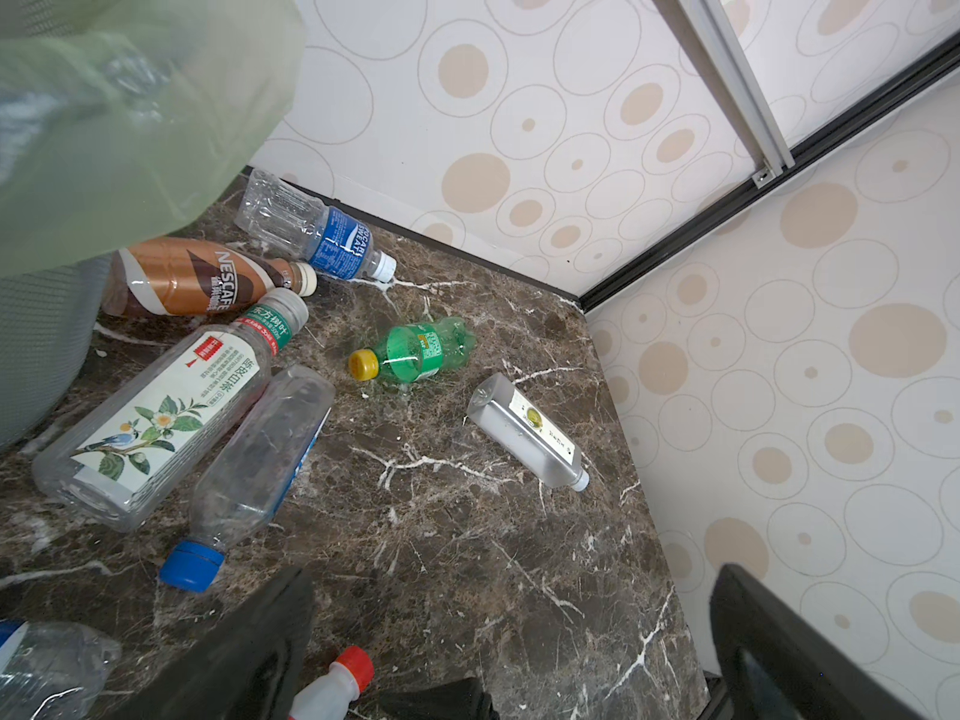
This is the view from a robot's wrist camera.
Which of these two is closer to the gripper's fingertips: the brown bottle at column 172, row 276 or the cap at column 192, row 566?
cap

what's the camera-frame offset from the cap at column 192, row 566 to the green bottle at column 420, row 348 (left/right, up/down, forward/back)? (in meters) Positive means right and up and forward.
+0.104, +0.134, +0.185

